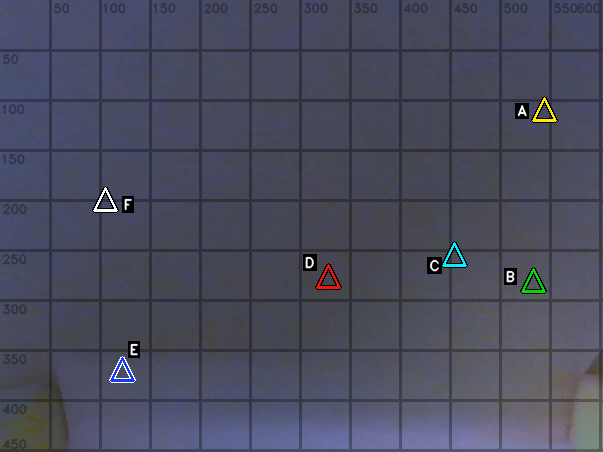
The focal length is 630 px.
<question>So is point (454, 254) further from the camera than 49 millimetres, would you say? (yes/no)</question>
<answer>yes</answer>
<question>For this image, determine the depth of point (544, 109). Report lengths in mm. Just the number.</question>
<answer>76</answer>
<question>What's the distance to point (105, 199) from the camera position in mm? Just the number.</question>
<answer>81</answer>
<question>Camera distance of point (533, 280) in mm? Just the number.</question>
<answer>85</answer>
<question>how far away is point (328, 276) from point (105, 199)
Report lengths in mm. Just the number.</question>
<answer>31</answer>
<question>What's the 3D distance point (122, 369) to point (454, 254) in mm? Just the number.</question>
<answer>50</answer>
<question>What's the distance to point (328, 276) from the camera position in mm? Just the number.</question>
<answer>85</answer>
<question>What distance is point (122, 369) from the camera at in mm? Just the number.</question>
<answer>92</answer>
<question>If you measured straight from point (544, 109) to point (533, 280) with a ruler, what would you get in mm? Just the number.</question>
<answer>24</answer>
